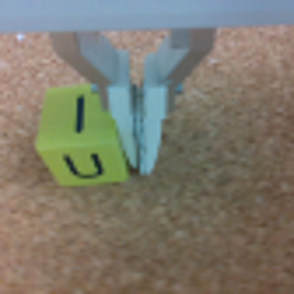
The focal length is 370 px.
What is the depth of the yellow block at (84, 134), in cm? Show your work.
Physical size ≈ 3.8 cm
Opposite edges: (35, 142), (115, 130)
Size in the image = √((115 − 35)² + (142 − 130)²) = 81 px
Distance from the camera = focal length × physical size / size in the image = 370 × 3.8 / 81 = 17.4 cm
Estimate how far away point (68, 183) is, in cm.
18.0
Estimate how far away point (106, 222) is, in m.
0.17
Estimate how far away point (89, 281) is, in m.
0.16
